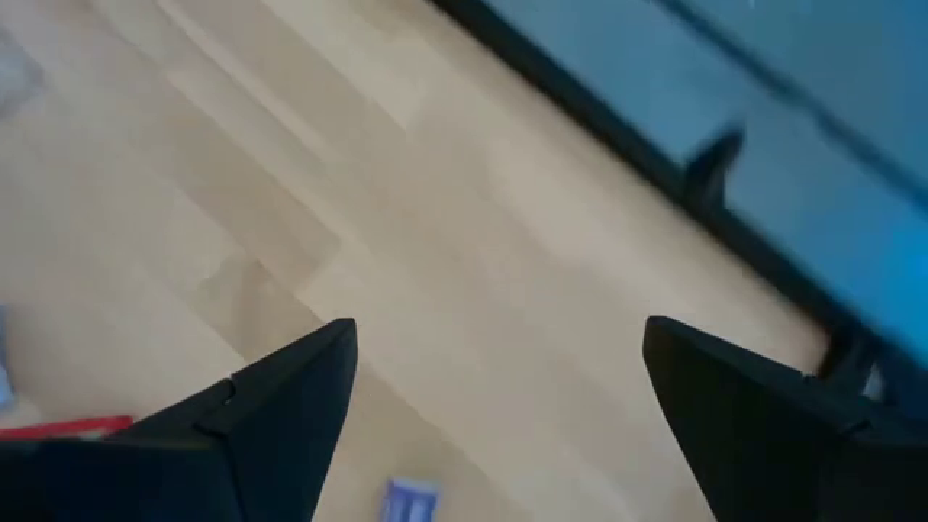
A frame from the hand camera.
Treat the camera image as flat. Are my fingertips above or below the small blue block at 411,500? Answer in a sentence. In the camera image, the fingertips are above the small blue block at 411,500.
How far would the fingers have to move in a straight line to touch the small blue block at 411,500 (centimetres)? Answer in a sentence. The separation between the fingertips and the small blue block at 411,500 measures 19.6 centimetres.
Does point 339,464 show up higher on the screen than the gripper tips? No.
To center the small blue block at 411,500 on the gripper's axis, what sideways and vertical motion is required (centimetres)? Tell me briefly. Move 3.9 centimetres to the left and 16.3 centimetres down.
